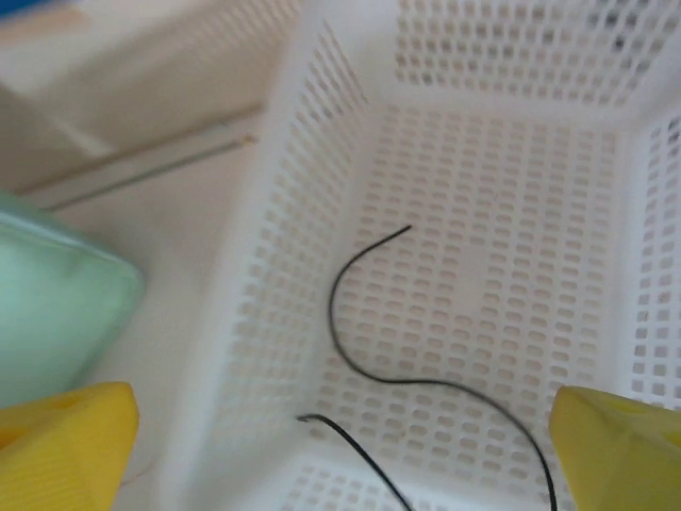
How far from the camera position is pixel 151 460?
294 millimetres

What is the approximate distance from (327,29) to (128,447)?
241mm

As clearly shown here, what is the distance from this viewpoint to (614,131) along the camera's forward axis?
296 mm

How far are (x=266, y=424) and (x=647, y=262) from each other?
0.26 m

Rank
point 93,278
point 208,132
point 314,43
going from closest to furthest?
point 314,43, point 93,278, point 208,132

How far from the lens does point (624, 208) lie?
28.1 cm

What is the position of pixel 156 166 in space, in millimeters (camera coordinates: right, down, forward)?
(-157, -77, 360)

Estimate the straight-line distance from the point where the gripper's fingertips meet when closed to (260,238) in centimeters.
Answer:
14.1

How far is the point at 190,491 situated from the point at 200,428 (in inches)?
1.09

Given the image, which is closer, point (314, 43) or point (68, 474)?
point (68, 474)

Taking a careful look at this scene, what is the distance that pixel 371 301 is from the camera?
0.29m

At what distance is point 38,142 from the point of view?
34.1 centimetres

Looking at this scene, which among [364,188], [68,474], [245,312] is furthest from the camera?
[364,188]

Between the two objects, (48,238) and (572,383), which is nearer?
(48,238)

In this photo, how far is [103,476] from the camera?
0.273 ft

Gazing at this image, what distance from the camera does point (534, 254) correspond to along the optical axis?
0.931 feet

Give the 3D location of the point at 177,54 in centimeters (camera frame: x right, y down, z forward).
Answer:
(-11.6, -14.4, 29.7)

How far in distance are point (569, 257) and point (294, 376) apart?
20.1cm

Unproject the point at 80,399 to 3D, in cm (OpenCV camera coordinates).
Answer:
(-5.1, 2.8, 8.1)

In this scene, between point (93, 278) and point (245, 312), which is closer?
point (245, 312)

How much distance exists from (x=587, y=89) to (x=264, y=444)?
1.044 ft

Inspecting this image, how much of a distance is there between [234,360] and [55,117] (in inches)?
10.11

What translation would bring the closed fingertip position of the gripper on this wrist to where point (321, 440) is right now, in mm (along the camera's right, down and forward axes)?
(-12, 89, 183)

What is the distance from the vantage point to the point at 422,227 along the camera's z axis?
300 mm

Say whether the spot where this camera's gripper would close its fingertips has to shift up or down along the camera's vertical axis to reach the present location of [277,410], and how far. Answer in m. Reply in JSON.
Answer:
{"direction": "down", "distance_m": 0.062}

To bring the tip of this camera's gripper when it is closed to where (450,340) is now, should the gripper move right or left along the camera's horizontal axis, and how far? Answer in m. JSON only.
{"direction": "right", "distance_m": 0.073}

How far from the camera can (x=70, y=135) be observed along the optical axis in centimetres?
34.3
